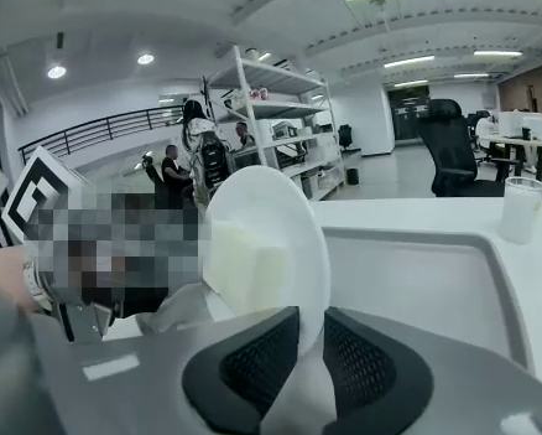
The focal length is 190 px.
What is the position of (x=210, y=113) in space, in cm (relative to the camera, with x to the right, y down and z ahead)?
(-65.7, -106.3, 182.3)

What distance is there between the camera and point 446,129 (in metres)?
0.86

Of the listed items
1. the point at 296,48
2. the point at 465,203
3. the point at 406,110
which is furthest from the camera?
the point at 406,110

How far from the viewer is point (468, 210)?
20.5 cm

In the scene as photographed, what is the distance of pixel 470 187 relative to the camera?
76.0 cm

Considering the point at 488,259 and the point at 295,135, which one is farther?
the point at 295,135

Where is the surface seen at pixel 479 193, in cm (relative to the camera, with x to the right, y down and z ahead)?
(120.3, -14.9, 66.5)

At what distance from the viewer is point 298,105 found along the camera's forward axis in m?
2.03

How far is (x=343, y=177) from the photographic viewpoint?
2.92 m

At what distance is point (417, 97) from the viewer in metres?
3.94

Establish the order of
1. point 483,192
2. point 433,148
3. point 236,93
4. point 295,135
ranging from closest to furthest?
point 483,192
point 433,148
point 236,93
point 295,135

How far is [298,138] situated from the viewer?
2.06m

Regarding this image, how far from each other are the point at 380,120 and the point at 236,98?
16.545ft

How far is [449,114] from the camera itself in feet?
2.71

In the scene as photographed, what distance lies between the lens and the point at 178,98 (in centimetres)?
606.1

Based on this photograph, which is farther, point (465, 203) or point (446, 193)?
point (446, 193)

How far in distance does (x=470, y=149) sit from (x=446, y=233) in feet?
4.76

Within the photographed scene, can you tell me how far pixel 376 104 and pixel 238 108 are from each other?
16.654 feet

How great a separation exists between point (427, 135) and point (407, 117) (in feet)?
17.52

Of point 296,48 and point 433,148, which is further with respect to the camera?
point 296,48

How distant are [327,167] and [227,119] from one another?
5.550 ft

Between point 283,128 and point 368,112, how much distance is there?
14.638ft

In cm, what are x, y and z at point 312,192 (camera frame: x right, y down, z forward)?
(52.4, -32.2, 233.6)
